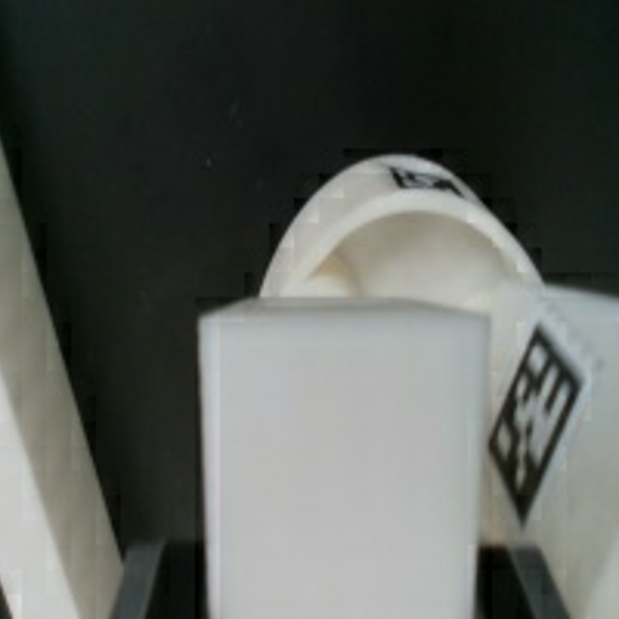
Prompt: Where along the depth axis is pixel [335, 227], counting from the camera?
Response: Looks like 0.132 m.

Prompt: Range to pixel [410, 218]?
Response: Around 0.150 m.

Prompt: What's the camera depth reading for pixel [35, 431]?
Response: Its depth is about 0.153 m.

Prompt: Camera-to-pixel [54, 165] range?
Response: Looks like 0.158 m.

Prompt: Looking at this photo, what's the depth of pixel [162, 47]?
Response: 0.152 m from the camera.

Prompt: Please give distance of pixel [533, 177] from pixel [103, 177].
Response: Looks like 0.141 m.

